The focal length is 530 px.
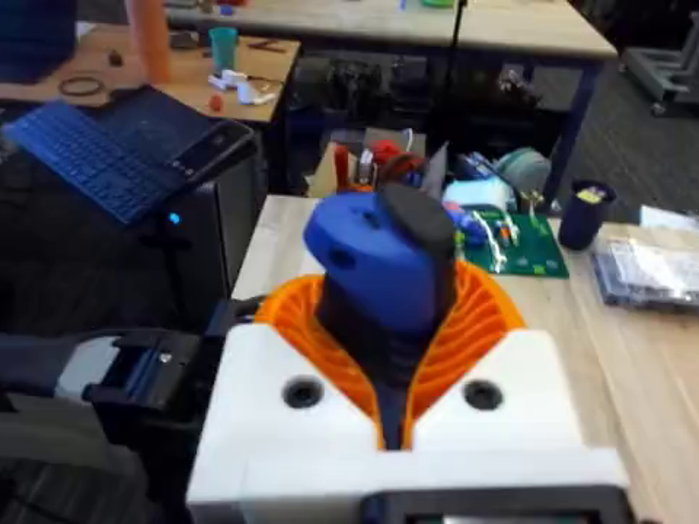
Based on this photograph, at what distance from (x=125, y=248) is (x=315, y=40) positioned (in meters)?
0.99

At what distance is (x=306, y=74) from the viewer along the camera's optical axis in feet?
8.93

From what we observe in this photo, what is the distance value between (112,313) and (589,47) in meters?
1.89

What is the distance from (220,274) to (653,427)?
118.2 centimetres

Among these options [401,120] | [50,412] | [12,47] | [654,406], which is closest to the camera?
[50,412]

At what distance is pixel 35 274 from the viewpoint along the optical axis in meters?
1.83

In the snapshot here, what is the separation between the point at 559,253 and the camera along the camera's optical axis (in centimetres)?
87.1

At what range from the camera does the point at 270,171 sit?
1.73 m

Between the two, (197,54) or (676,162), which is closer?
(197,54)

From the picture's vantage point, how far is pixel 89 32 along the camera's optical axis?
1.64m

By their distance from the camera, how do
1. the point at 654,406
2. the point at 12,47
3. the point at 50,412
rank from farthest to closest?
the point at 12,47, the point at 654,406, the point at 50,412

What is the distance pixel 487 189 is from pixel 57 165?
761mm

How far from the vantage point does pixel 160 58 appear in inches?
54.56

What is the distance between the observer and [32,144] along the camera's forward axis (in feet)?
3.17

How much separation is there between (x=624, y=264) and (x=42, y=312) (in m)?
1.64

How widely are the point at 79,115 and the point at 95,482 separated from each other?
2.780ft

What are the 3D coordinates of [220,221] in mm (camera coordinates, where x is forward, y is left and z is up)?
(1449, 344, 108)

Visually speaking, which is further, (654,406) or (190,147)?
(190,147)

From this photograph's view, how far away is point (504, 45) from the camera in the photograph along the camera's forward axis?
1881 millimetres

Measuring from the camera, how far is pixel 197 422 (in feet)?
1.22

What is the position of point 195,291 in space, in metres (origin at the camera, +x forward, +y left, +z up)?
(1.580, 0.446, -0.087)

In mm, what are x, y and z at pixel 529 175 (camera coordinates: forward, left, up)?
(1212, -417, 201)

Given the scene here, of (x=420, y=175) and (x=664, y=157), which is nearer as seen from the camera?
(x=420, y=175)
